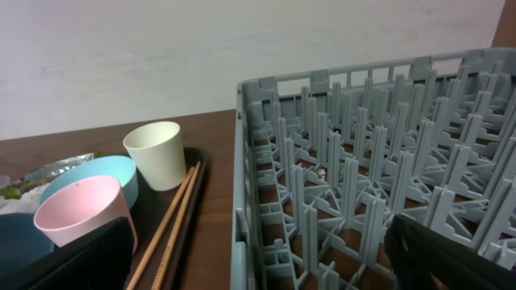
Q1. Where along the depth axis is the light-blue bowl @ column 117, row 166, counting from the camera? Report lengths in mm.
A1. Around 387mm

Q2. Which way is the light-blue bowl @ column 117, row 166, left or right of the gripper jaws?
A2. Left

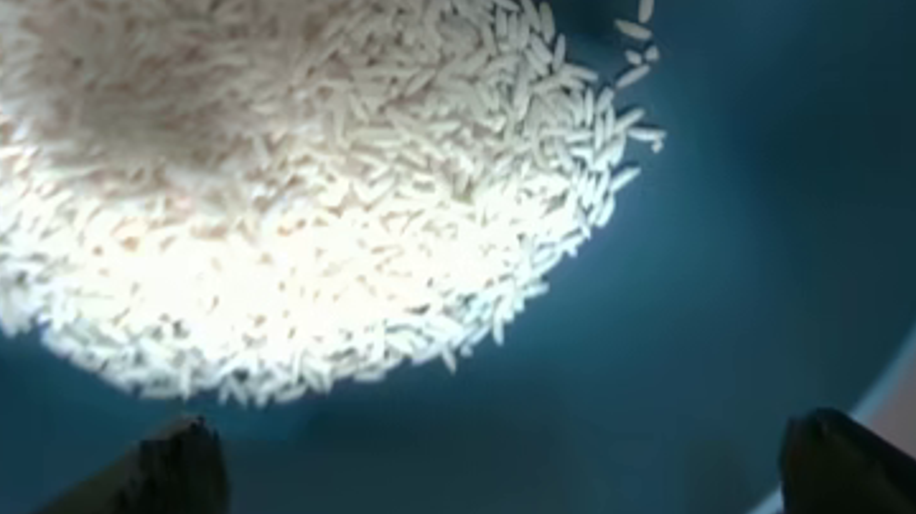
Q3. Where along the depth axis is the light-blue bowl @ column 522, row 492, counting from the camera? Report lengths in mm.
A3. Around 134mm

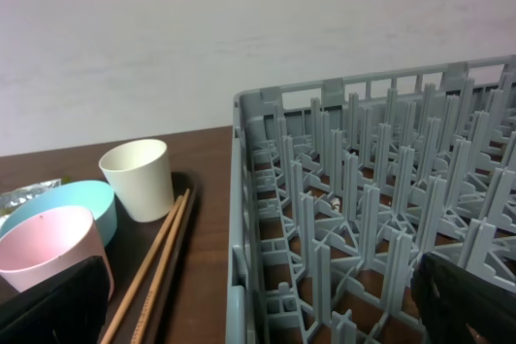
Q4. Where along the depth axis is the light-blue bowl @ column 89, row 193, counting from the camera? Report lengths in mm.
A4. Around 387mm

